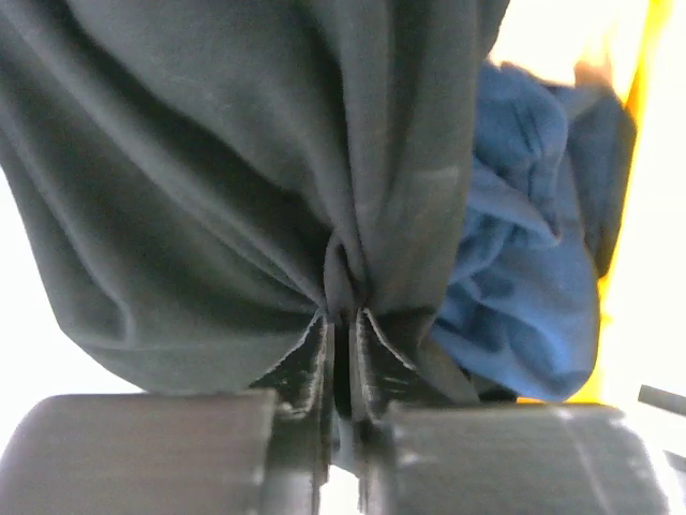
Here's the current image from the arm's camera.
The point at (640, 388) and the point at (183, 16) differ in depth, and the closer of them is the point at (183, 16).
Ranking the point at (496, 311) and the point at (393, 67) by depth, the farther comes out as the point at (496, 311).
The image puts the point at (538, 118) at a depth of 0.155 metres.
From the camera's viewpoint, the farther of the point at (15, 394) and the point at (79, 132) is the point at (15, 394).
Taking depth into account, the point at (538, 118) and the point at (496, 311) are 0.077 metres apart.
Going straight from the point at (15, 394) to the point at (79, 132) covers 0.152 metres.
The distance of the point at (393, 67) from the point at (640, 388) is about 0.224 metres.
